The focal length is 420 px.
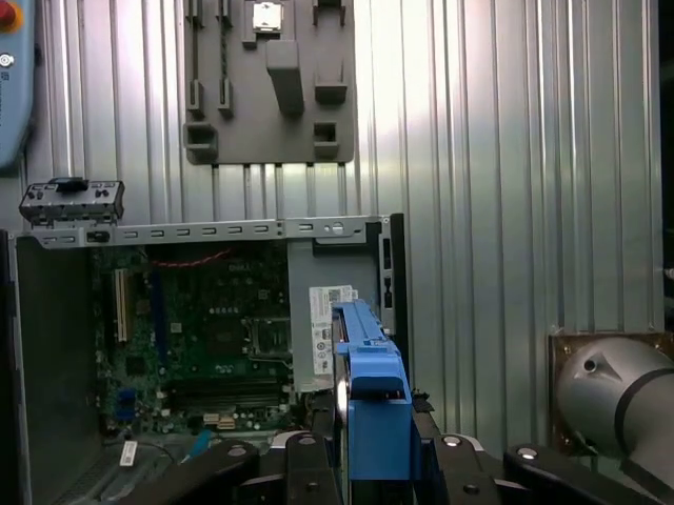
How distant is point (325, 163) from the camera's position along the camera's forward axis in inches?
20.53

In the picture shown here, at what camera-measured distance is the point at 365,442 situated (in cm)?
13.3

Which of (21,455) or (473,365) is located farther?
(473,365)

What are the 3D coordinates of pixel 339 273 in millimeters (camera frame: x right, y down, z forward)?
(2, 14, 368)

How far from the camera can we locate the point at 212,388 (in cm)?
50.4

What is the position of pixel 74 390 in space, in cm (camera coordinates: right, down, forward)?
(-28.6, 14.5, 44.8)

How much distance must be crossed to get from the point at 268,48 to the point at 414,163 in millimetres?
230

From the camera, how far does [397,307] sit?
1.177 feet

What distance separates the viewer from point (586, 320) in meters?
0.535

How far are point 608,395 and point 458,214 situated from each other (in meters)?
0.267

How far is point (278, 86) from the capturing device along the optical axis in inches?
16.89

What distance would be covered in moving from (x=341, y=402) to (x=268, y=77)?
0.467m

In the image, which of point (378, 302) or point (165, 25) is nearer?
point (378, 302)

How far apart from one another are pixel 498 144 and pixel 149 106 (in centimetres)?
44.2

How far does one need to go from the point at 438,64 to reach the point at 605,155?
0.803 ft

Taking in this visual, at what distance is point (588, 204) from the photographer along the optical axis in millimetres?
532

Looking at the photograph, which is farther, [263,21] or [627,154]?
[627,154]

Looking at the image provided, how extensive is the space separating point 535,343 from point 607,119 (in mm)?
304

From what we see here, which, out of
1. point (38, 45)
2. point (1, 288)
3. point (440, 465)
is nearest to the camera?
point (440, 465)

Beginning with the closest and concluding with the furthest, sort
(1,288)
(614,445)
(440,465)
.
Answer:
(440,465)
(1,288)
(614,445)

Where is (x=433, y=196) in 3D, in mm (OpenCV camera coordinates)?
(122, -77, 526)

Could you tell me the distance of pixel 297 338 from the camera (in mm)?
368

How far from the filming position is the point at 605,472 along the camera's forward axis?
538 mm
